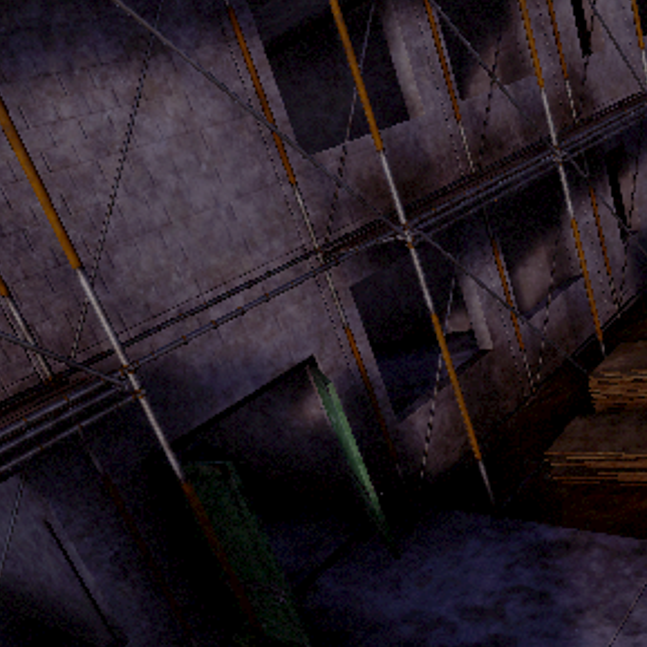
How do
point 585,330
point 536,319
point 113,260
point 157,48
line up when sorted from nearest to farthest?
point 113,260
point 157,48
point 536,319
point 585,330

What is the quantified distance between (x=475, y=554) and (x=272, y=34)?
12.4 meters

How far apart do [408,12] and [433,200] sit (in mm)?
3043

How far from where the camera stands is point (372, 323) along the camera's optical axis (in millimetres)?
20663

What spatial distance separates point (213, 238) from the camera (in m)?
8.95

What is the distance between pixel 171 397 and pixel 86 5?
411 centimetres

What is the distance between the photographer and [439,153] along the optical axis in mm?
12249

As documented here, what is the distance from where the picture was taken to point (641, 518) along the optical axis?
28.6 ft

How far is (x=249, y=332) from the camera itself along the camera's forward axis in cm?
911

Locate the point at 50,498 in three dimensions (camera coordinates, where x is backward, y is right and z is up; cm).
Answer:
(-711, -273, -179)

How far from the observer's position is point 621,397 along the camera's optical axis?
10.6 m

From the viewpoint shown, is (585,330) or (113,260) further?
(585,330)

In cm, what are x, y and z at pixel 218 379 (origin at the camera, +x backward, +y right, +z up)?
(-870, -125, -74)

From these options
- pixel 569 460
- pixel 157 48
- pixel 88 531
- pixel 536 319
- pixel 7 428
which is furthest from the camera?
pixel 536 319

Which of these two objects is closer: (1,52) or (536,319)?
(1,52)

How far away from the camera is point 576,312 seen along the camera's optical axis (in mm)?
14985

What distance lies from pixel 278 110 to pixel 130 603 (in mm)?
6381

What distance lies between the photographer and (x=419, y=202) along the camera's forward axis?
11.4 meters

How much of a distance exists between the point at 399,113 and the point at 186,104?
31.4ft

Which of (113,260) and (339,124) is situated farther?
(339,124)

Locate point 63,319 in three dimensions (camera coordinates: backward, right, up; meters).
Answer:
(-7.53, -2.62, -0.03)

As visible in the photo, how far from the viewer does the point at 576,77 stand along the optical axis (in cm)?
1580

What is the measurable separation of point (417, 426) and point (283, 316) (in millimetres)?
3057
